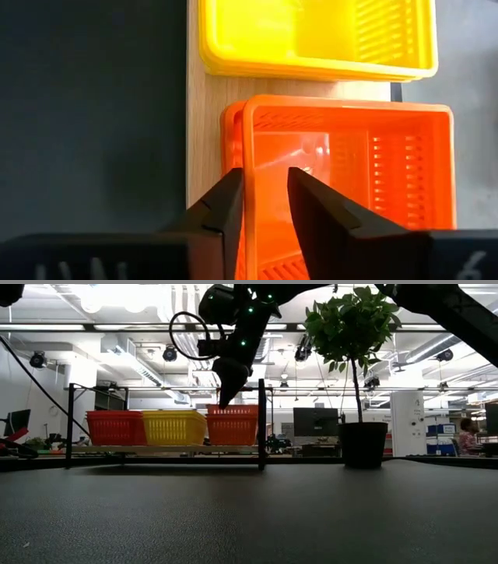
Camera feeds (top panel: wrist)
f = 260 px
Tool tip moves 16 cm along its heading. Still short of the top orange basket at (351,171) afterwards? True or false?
false
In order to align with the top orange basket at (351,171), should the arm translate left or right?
right
